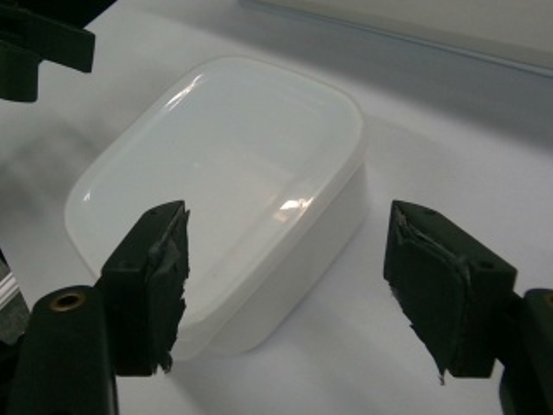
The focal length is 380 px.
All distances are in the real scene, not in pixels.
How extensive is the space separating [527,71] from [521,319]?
19.2cm

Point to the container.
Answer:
[227,173]

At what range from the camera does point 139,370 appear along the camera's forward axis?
0.229 feet

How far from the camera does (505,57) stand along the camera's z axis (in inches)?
8.41

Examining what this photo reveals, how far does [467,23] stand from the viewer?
0.736 feet

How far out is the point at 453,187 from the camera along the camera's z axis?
0.626 ft

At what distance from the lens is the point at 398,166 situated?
0.677 ft

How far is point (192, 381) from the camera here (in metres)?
0.182

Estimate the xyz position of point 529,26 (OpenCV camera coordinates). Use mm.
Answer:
(135, -97, 208)

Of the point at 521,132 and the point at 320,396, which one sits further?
the point at 521,132

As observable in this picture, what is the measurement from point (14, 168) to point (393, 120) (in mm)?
313

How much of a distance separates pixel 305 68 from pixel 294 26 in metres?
0.051

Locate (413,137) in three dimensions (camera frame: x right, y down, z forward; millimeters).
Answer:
(76, -39, 212)

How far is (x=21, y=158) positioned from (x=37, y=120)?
4.5 cm

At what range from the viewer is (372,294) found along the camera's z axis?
177mm

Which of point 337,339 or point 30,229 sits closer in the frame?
point 337,339

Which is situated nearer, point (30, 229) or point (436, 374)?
point (436, 374)

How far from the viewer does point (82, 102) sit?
333 millimetres
